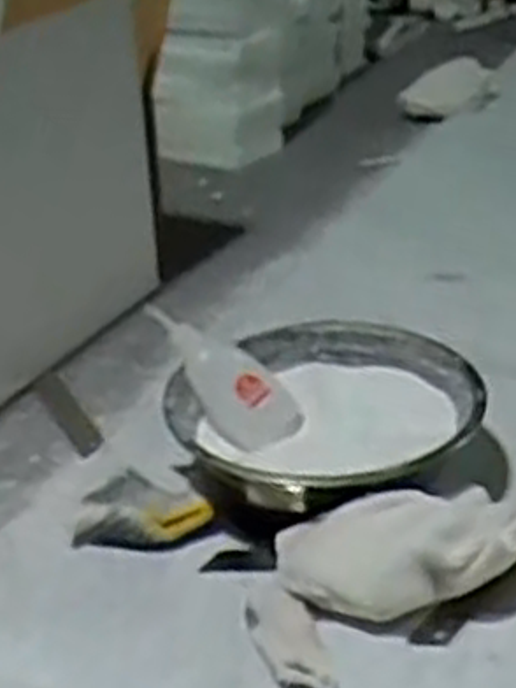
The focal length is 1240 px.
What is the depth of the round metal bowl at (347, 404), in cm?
66.3
